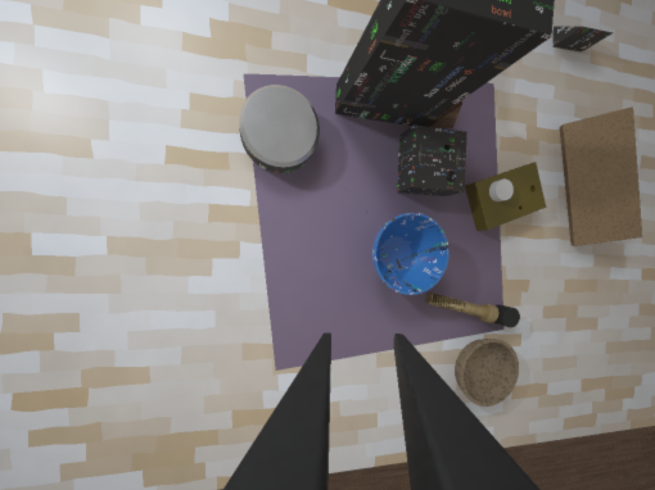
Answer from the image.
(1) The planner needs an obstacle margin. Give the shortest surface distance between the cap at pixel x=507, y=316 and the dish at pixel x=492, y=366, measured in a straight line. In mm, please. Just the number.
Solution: 19
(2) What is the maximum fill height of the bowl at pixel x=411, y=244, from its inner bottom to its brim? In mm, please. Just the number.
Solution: 45
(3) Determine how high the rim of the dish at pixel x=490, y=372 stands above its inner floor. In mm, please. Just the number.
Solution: 16
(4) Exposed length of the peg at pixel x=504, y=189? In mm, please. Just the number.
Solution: 12
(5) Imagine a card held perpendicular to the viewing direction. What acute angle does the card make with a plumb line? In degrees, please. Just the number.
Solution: 76
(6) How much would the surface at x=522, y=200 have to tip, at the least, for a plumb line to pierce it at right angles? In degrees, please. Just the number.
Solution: 1
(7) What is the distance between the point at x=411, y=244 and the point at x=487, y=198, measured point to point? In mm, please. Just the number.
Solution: 117
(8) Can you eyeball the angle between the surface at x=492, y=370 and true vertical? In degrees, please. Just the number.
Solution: 90
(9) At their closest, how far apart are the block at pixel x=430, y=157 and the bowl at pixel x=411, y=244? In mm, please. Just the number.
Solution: 32
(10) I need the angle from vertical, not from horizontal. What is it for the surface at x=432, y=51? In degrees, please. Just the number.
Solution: 0
